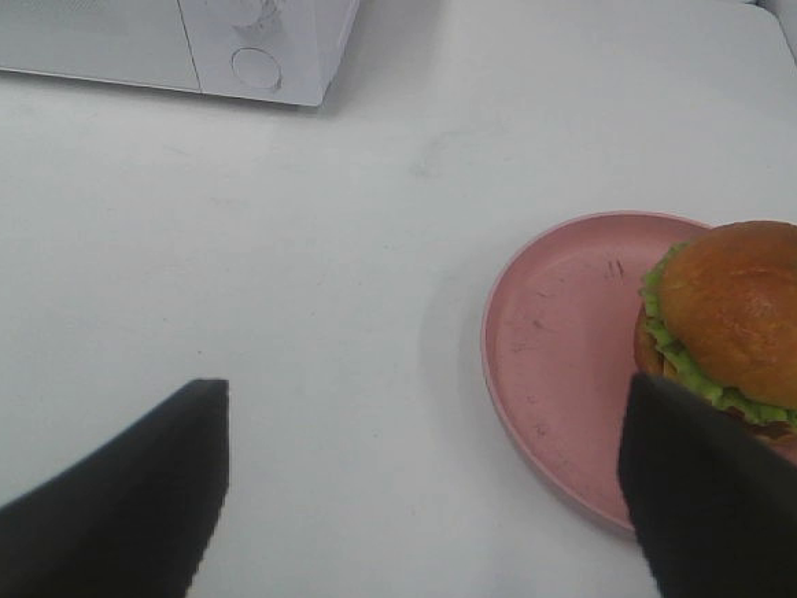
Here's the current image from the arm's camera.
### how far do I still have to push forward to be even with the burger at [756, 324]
Approximately 180 mm.

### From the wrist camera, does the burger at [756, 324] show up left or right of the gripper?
Hmm, right.

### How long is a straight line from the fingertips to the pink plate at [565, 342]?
Distance is 302 mm.

